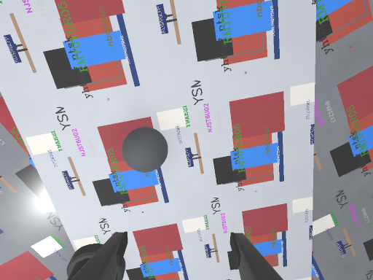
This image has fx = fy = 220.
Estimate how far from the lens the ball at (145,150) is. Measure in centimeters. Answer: 25.3 cm
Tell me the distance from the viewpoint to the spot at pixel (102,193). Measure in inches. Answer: 13.1 in
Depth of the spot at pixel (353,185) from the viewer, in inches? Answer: 13.9 in
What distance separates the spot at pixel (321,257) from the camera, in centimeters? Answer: 40.2 cm
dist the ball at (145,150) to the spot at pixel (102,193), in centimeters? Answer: 13.0 cm
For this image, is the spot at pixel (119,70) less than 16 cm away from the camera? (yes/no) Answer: no
